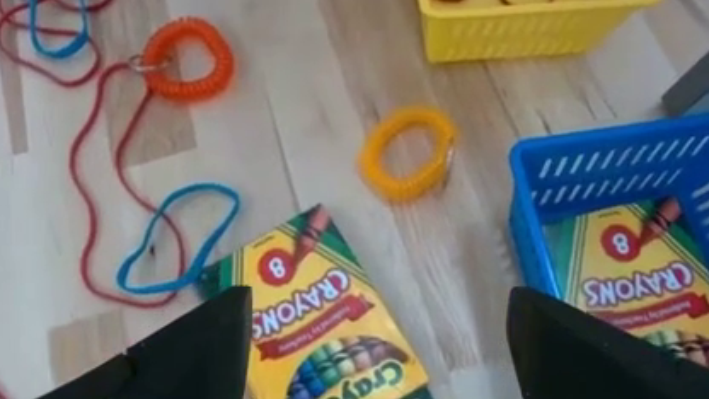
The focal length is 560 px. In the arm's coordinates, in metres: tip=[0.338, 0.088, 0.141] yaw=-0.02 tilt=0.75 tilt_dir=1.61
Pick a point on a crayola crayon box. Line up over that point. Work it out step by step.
Crayola crayon box: pixel (336, 374)
Going straight down, the gripper lands at: (366, 381)
Gap right in the picture ≈ -0.013 m
Gap up in the picture ≈ 0.003 m
Picture right, in the arm's axes = (cos(yaw), sin(yaw)) = (cos(-0.02), sin(-0.02)) = (1.000, -0.020)
Picture up, in the arm's axes = (-sin(yaw), cos(yaw)) = (0.020, 1.000)
Move = gap right × picture right + gap up × picture up = -0.013 × (1.000, -0.020) + 0.003 × (0.020, 1.000) = (-0.013, 0.003) m
Goal = tip + move = (0.338, 0.088) + (-0.013, 0.003) = (0.325, 0.091) m
Length of the move = √((-0.013)² + 0.003²) = 0.013 m
Lined up before the move (within 0.02 m)? 0.013 < 0.02, so yes
